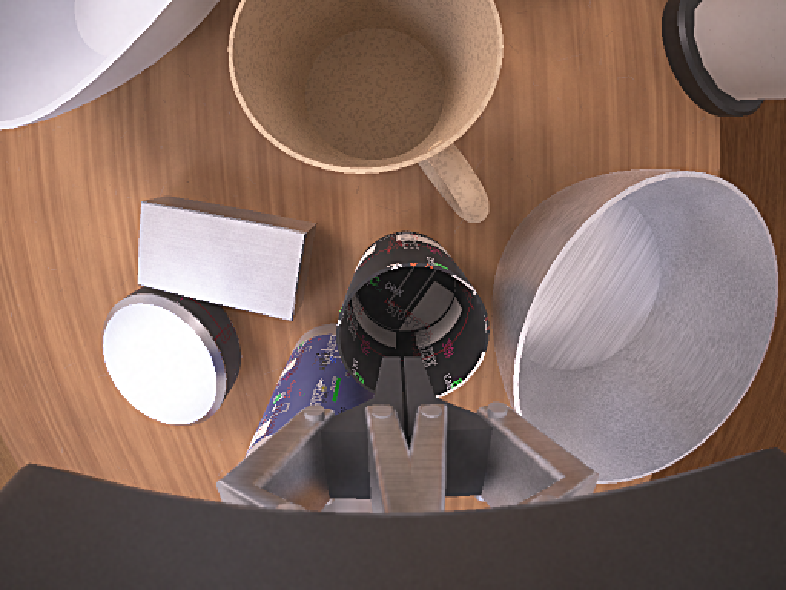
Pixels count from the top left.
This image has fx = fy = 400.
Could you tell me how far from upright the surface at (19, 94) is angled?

around 23 degrees

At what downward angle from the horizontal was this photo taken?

around 71 degrees

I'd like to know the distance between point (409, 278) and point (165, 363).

around 14.2 cm

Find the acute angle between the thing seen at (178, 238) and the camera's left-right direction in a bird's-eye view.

around 13 degrees

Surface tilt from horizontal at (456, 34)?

around 88 degrees

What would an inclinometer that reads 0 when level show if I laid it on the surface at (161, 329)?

around 0 degrees

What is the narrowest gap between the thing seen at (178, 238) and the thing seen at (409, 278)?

around 2.5 cm

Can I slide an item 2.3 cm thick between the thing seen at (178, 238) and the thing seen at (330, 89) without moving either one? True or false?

true

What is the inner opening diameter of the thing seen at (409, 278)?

around 5.5 cm

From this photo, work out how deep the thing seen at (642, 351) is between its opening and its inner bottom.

around 8.7 cm

